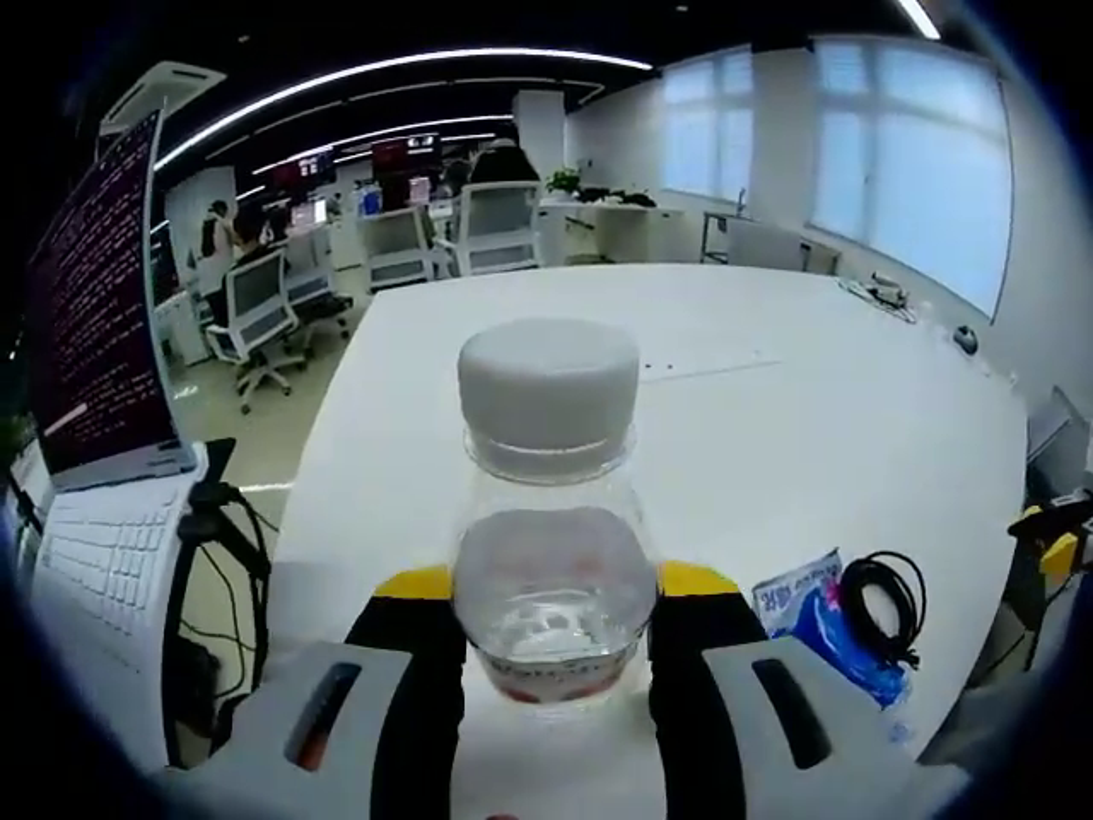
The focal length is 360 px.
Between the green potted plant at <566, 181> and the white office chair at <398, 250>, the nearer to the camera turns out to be the white office chair.
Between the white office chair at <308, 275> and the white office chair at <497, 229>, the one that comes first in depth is the white office chair at <497, 229>.
